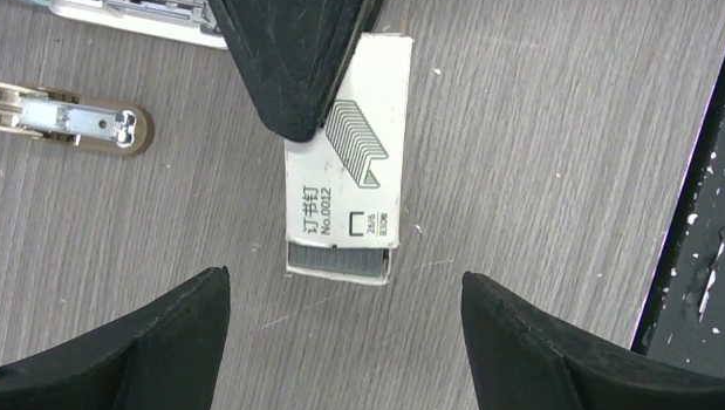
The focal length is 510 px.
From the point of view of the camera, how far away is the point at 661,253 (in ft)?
0.81

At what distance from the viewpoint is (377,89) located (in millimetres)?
120

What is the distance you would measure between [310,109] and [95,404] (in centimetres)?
7.2

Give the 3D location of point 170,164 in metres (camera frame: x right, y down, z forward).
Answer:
(-0.101, -0.021, 0.264)

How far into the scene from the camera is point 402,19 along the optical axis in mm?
252

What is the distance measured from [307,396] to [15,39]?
247mm

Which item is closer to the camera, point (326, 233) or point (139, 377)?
point (139, 377)

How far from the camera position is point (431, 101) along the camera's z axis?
0.829 ft

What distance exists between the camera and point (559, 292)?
0.823ft

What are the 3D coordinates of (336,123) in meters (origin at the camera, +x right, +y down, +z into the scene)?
(-0.006, -0.020, 0.124)

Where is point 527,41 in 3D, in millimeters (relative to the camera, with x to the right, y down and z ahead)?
(80, -79, 248)

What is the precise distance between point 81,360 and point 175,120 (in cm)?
20.4

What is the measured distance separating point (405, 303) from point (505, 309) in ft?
0.50

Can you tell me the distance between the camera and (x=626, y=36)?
24.5 cm

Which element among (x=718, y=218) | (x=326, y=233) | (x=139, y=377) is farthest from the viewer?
(x=718, y=218)

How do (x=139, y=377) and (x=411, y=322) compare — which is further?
(x=411, y=322)

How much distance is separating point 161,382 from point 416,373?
0.18 meters

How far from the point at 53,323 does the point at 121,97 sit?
0.426 feet

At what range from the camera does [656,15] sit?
9.59 inches

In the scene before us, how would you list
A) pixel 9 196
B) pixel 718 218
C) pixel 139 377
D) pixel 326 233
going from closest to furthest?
pixel 139 377 < pixel 326 233 < pixel 718 218 < pixel 9 196

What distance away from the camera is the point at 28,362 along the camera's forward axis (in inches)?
3.12

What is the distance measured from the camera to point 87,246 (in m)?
0.27
